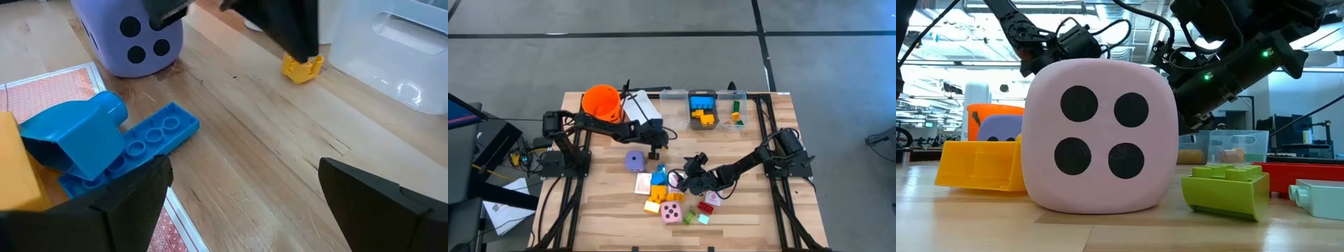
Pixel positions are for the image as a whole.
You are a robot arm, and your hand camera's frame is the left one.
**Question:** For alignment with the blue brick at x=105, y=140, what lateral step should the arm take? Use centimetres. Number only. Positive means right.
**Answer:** -8.1

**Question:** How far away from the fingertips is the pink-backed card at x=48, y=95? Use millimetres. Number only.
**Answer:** 178

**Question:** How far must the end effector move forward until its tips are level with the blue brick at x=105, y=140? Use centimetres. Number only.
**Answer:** 2.8

